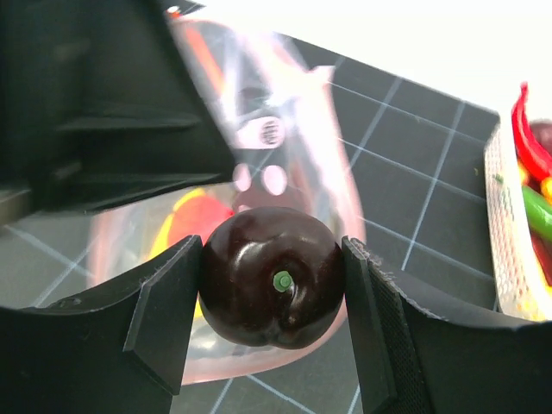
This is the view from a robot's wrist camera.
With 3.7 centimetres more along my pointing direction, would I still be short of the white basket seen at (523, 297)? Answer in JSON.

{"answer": true}

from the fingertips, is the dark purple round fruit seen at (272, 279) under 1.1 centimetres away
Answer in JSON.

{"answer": false}

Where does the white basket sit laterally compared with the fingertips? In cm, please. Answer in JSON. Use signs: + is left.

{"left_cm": -23.0}

